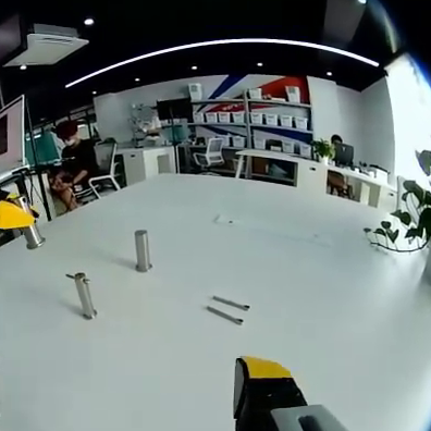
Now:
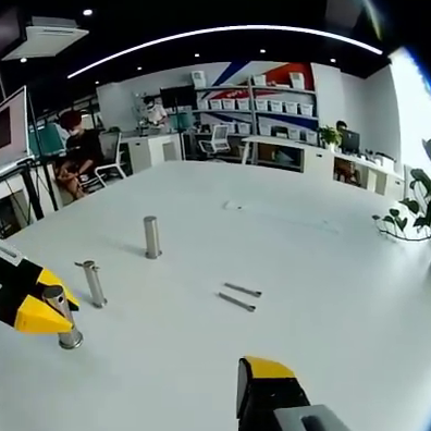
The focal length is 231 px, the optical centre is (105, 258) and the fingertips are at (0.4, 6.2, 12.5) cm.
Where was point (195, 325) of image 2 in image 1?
[183, 338]
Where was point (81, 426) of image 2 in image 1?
[74, 430]
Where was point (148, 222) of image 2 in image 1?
[139, 236]
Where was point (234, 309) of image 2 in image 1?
[222, 322]
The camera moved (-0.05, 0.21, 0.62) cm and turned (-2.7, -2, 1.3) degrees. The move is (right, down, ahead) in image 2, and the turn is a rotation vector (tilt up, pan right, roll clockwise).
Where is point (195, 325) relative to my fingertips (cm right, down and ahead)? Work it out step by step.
Match in image 1: (183, 338)
Lens distortion: too large to triangulate
Depth by eye ≈ 22.8 cm
Right of the camera ≈ 9.7 cm
Down from the camera ≈ 7.3 cm
From the fingertips = (right, down, depth) - fingertips = (9.7, 7.3, 22.8) - (0.4, 6.2, 12.5) = (9.3, 1.1, 10.3) cm
Between the fingers? no
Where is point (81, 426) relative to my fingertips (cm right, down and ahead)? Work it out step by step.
Match in image 1: (74, 430)
Lens distortion: too large to triangulate
Depth by eye ≈ 15.7 cm
Right of the camera ≈ -2.0 cm
Down from the camera ≈ 14.3 cm
From the fingertips = (right, down, depth) - fingertips = (-2.0, 14.3, 15.7) - (0.4, 6.2, 12.5) = (-2.4, 8.1, 3.2) cm
Between the fingers? no
